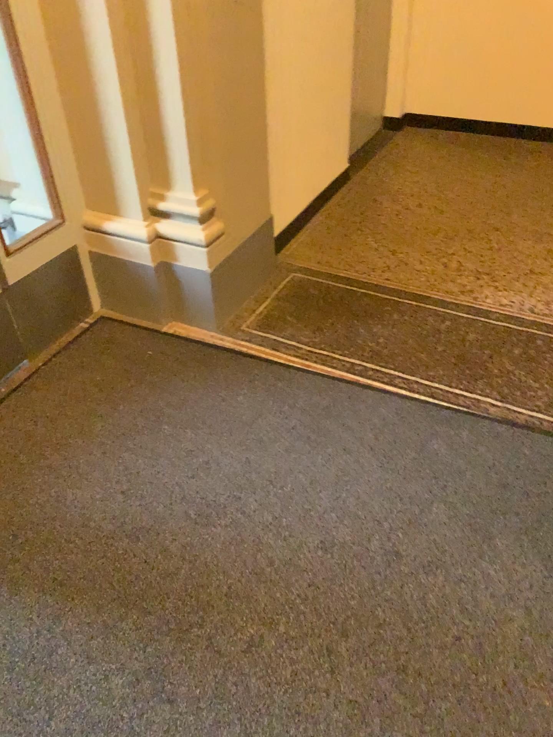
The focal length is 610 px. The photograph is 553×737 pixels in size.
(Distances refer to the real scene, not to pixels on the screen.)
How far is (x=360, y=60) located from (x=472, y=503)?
10.6ft

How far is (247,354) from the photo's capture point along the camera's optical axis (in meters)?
2.33

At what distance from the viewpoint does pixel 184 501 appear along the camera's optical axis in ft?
5.87

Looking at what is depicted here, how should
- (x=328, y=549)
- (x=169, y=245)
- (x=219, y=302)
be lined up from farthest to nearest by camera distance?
(x=219, y=302) → (x=169, y=245) → (x=328, y=549)

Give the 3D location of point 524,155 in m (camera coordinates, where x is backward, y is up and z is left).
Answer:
(-3.86, 1.29, -1.57)

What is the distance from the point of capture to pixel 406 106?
4.27 m

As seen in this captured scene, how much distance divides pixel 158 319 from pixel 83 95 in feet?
2.81

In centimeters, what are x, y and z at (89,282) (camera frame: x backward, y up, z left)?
(-249, 32, 76)

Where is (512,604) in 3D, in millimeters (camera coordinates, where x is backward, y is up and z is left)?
(-1505, -600, -583)

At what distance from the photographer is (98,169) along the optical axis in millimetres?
2244

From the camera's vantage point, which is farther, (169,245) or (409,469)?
(169,245)

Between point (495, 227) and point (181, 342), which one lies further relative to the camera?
point (495, 227)

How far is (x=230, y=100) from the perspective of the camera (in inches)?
88.0

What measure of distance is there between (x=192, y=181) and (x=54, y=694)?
1.64 meters

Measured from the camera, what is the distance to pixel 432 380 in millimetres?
2189

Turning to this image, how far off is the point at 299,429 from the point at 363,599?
62 cm

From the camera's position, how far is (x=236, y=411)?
6.83ft

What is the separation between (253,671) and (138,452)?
79 centimetres

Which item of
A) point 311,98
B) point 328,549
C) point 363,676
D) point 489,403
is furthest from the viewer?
point 311,98

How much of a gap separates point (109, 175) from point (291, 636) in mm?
1686

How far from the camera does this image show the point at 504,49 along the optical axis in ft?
12.6

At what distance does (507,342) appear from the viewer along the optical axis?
7.73ft

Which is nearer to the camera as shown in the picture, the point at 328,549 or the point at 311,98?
the point at 328,549
